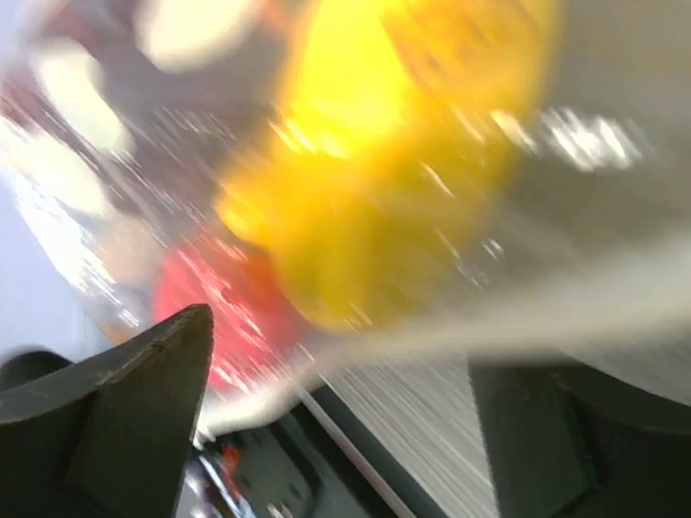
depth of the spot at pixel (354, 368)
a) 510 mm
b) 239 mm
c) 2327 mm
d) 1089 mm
b
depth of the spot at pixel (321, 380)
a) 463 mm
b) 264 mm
b
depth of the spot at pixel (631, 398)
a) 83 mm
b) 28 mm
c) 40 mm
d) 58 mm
a
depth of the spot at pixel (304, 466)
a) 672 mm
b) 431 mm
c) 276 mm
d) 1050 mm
c
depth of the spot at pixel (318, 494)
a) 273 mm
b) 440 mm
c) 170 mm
a
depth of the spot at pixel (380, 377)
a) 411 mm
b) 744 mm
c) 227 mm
c
